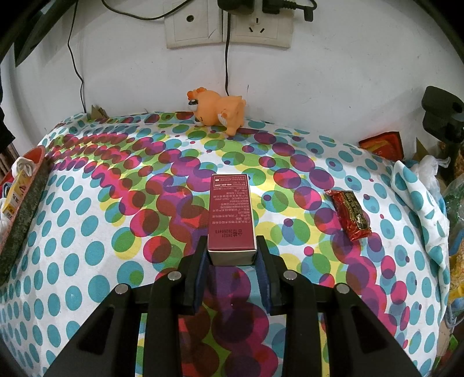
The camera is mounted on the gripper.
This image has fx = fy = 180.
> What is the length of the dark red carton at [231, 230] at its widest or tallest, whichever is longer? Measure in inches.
Approximately 2.5 inches
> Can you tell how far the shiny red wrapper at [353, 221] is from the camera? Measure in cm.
Approximately 11.9 centimeters
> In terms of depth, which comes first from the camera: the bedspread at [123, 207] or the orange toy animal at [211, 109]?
The bedspread
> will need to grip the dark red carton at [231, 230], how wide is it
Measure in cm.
Approximately 2.7 centimeters
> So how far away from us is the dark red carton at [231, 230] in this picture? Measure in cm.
Approximately 10.6 centimeters
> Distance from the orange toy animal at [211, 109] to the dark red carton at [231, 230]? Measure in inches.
Approximately 6.3 inches
